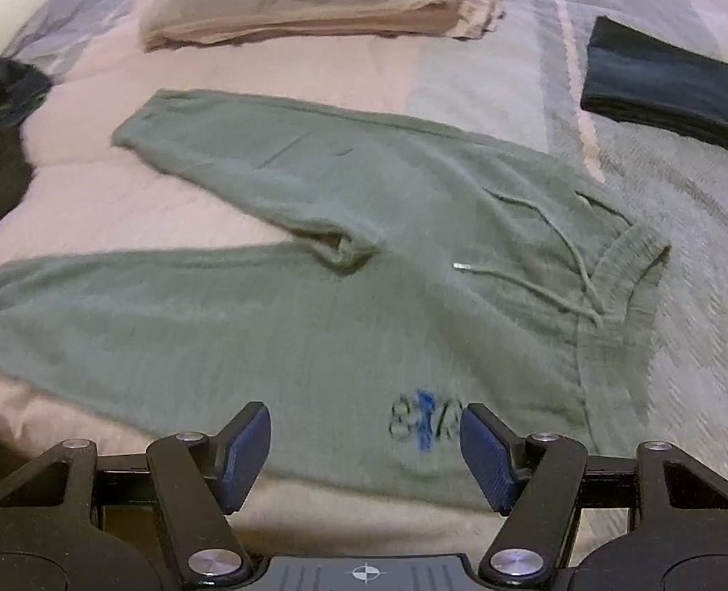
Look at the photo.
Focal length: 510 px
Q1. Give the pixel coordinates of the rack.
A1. not in frame

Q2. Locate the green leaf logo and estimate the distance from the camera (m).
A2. not in this picture

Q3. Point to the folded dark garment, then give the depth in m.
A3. <677, 98>, 0.60 m

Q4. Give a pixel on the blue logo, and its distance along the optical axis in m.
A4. <425, 412>, 0.43 m

